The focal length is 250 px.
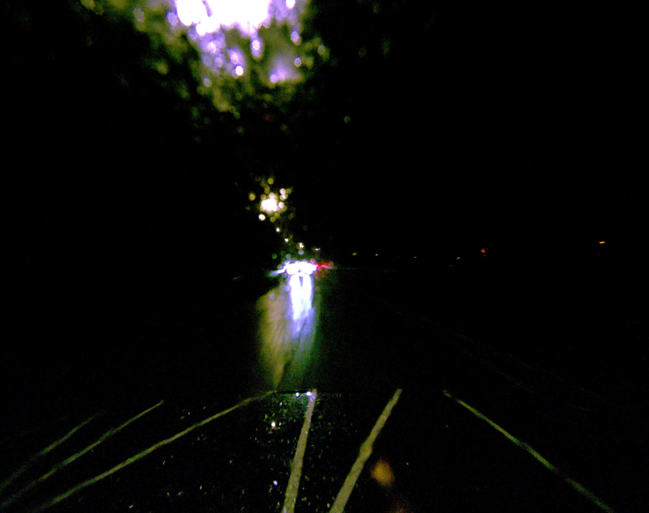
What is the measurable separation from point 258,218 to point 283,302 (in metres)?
4.94

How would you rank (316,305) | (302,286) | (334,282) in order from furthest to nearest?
(334,282)
(302,286)
(316,305)

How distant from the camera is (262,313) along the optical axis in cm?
837

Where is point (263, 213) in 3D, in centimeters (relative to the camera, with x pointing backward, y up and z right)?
(-1364, 232, -328)

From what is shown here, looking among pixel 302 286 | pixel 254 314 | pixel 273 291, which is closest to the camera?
pixel 254 314

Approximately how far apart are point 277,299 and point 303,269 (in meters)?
21.5

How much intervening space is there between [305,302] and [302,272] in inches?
890

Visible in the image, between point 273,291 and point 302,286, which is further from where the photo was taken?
point 302,286

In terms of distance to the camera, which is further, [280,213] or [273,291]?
[280,213]

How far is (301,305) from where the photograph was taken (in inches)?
372

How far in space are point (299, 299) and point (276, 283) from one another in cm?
701

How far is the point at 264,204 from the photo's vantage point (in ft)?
43.6

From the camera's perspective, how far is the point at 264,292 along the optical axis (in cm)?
1288

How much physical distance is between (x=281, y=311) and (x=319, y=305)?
167 centimetres

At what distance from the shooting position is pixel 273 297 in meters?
12.0

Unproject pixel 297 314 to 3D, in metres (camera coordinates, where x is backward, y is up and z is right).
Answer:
(-8.03, -1.86, -0.87)

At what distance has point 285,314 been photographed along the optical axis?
8.07 metres

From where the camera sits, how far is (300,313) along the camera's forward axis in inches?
320

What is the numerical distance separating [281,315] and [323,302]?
105 inches

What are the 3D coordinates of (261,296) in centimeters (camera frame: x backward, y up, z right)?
(-1203, -191, -302)

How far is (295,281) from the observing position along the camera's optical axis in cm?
2042

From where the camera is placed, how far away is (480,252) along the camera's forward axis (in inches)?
956

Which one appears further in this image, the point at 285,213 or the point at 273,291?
the point at 285,213
